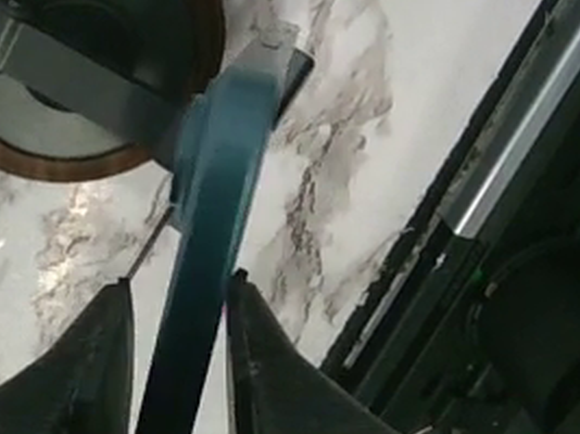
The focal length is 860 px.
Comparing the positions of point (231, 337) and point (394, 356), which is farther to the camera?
point (394, 356)

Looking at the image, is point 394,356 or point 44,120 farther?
point 394,356

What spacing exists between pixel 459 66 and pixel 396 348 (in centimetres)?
12.7

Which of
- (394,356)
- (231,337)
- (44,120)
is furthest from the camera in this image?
(394,356)

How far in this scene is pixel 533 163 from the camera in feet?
1.100

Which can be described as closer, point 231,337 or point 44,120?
point 231,337

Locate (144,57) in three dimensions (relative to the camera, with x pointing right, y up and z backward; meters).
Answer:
(-0.044, 0.048, -0.252)

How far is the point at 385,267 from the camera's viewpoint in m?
0.345

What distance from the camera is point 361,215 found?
1.068 feet

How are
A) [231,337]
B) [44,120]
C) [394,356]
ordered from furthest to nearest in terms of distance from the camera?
[394,356] > [44,120] > [231,337]

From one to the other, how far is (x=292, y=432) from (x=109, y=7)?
18.2 cm

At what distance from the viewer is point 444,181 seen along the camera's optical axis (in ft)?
1.083

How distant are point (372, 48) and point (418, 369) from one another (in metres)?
0.151

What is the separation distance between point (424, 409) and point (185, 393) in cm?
26.8

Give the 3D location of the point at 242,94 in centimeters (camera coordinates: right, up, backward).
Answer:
(-0.7, 1.8, -12.6)

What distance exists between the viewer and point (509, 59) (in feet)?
1.013

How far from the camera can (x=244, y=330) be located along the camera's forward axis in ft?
0.387

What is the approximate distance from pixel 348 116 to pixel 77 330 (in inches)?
7.65

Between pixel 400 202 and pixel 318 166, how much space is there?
0.040 meters

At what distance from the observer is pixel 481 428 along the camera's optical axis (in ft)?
1.316

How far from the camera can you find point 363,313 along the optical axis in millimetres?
354

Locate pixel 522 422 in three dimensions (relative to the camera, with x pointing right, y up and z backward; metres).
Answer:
(0.106, -0.094, -0.405)

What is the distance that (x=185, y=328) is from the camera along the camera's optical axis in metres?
0.130
